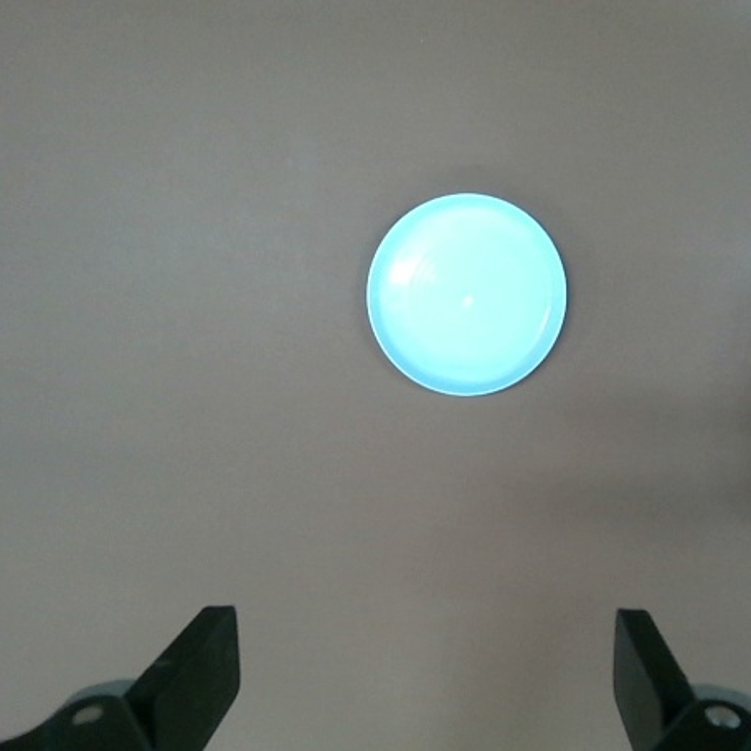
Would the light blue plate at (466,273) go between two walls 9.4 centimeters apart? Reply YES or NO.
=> NO
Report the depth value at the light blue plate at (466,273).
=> 60.9 centimeters
